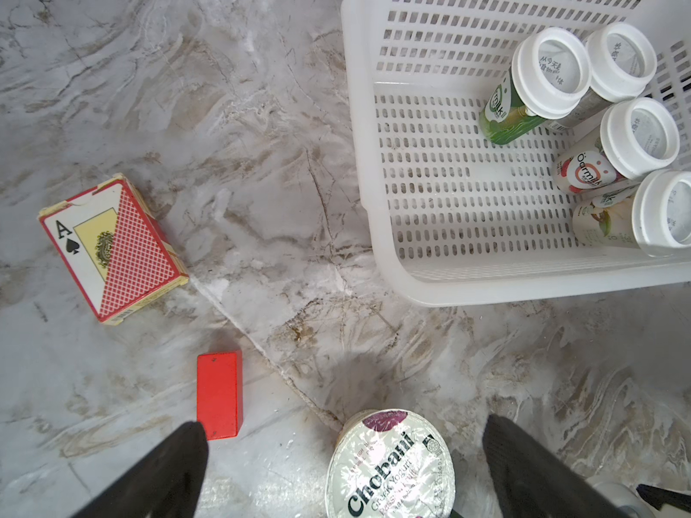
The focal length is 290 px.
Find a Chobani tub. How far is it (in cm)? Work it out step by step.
Pixel: (389, 467)
Edges: (329, 463), (452, 463)
Size in the image = 452 - 329 = 123 px
True size ~ 8.9 cm
Distance from the camera = focal length * true size / size in the image = 290 * 8.9 / 123 = 21.0 cm
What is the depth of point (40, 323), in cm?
22.4
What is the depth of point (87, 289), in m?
0.216
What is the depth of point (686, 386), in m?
0.329
